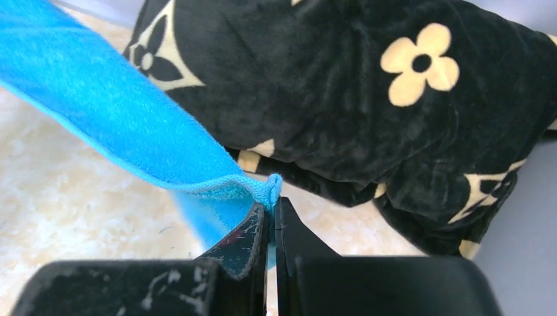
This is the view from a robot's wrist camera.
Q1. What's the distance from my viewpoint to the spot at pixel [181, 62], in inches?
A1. 14.8 in

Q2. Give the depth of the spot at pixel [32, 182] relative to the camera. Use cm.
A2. 40.6 cm

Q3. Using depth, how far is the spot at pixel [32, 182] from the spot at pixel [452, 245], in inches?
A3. 25.1 in

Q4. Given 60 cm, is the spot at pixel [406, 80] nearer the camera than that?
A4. yes

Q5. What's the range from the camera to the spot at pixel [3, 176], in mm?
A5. 401 mm

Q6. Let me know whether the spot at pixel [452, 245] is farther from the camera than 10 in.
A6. yes

